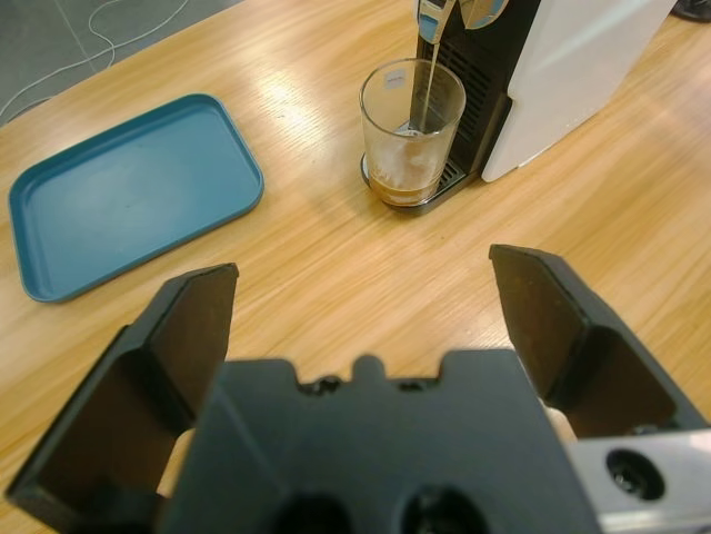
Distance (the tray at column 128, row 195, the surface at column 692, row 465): 42.1 centimeters
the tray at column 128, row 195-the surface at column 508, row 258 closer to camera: The surface at column 508, row 258
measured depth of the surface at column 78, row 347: 28.1 centimeters
